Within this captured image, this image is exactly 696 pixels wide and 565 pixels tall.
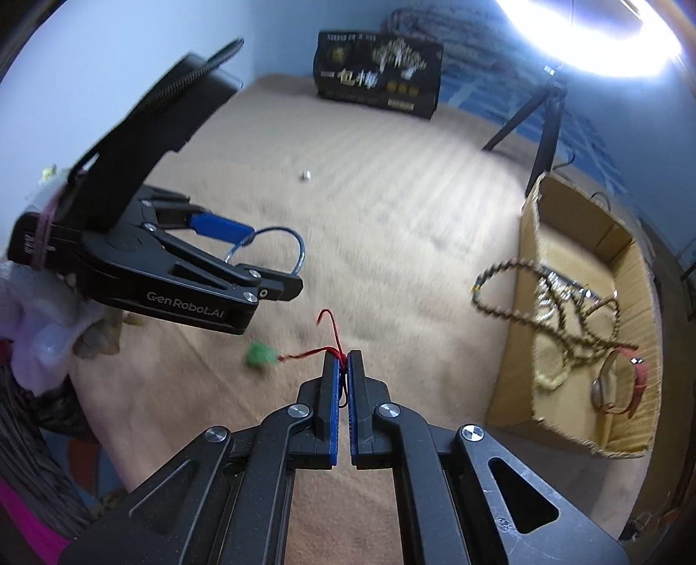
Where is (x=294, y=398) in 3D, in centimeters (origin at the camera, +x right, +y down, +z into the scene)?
(-3.4, 7.7, 17.5)

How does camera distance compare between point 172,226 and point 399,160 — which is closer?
point 172,226

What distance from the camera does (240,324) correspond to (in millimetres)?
113

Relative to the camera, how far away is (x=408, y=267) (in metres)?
0.23

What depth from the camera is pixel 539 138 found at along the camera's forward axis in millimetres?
421

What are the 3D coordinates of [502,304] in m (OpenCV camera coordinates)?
(0.141, 0.013, 0.205)

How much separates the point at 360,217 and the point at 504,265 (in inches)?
5.81

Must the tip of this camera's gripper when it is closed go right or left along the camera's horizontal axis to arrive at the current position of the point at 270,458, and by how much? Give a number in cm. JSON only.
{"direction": "left", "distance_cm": 2.0}

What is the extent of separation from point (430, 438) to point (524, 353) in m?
0.11

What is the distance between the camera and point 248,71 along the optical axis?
47.9 cm

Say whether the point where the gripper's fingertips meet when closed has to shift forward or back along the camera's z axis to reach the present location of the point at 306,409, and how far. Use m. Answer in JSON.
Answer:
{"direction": "back", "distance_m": 0.048}

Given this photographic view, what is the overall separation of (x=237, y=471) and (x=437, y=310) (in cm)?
18.4

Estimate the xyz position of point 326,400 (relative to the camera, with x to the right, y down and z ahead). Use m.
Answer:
(-0.006, 0.038, 0.086)

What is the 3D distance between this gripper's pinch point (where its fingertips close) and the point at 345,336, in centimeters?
6.9

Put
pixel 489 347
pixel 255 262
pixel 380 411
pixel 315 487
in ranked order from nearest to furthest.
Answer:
pixel 380 411 → pixel 315 487 → pixel 489 347 → pixel 255 262

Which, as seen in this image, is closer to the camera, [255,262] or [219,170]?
[255,262]

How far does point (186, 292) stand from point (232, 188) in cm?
25.3

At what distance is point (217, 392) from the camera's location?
17.7cm

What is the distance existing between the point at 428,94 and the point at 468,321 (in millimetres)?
388

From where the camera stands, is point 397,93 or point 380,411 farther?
point 397,93

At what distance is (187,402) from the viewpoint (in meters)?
0.17

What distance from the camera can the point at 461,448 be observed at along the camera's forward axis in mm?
61

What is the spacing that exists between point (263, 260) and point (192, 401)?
138mm

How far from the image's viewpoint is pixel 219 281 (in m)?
0.11

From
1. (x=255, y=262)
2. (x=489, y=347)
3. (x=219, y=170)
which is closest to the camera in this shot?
(x=489, y=347)

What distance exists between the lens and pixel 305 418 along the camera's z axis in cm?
7.7

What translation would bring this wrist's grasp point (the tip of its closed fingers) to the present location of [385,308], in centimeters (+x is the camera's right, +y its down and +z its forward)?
(3.3, -2.1, 7.9)
